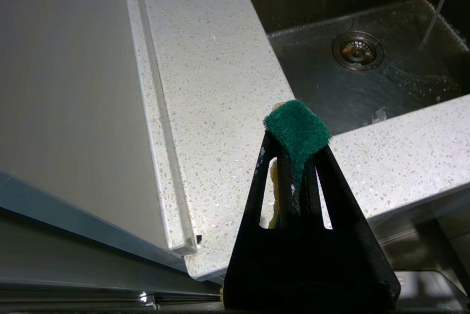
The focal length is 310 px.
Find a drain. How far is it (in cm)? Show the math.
Position in the image: (357, 47)
Endpoints: (333, 51), (383, 51)
Apparent size = 383 - 333 = 50 px
True size ≈ 11.8 cm
Depth = focal length × true size / apparent size = 310 × 11.8 / 50 = 73.2 cm
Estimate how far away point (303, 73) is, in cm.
68.7
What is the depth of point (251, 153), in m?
0.341
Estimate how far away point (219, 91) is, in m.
0.390
